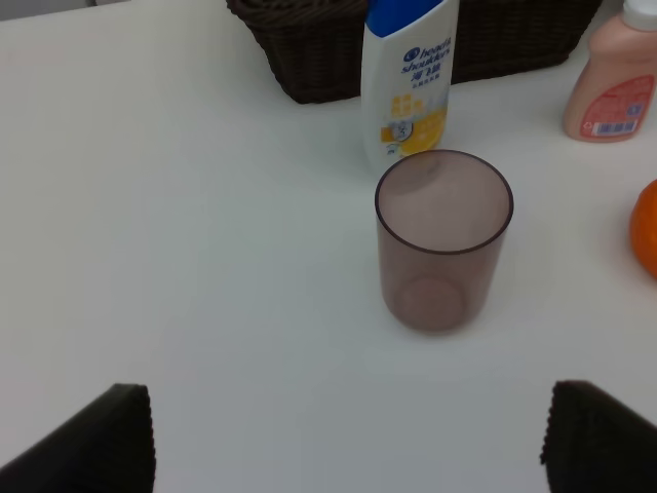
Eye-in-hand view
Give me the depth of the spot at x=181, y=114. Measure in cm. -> around 51.8 cm
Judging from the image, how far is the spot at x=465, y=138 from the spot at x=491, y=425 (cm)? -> around 22.8 cm
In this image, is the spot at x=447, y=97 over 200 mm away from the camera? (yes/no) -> yes
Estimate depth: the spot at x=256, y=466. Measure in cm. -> around 34.8 cm
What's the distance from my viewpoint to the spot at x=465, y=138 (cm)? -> around 48.8 cm
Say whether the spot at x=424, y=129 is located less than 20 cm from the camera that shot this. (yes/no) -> no
